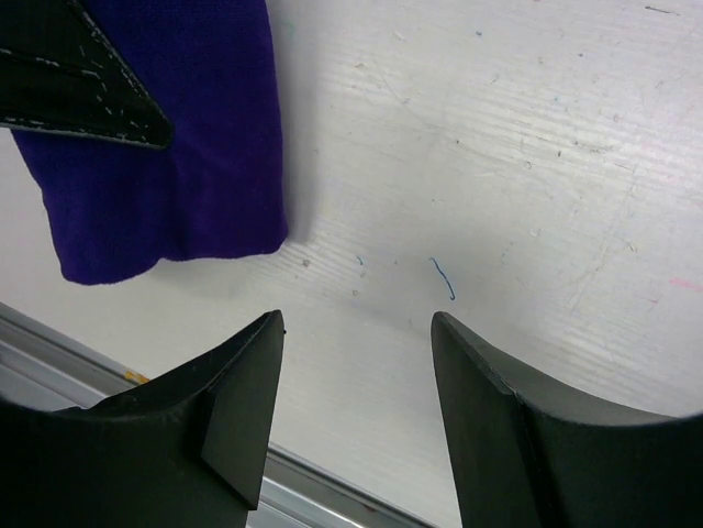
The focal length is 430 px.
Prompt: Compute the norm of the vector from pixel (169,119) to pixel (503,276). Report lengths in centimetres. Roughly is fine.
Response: 17 cm

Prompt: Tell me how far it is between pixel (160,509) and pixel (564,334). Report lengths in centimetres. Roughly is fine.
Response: 19 cm

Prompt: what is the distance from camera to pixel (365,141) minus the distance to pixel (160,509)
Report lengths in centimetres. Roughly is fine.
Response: 15 cm

